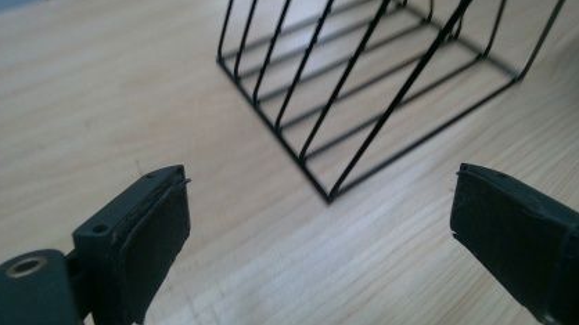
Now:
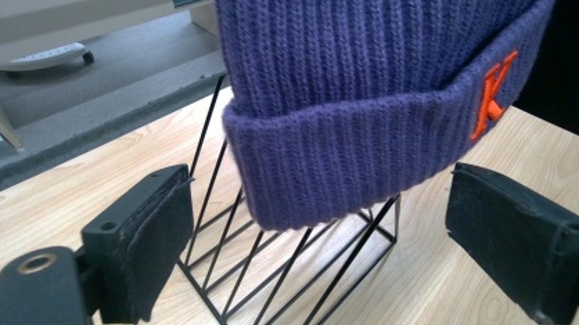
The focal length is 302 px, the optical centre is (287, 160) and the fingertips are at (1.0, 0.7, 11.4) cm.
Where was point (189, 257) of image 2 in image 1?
[237, 69]
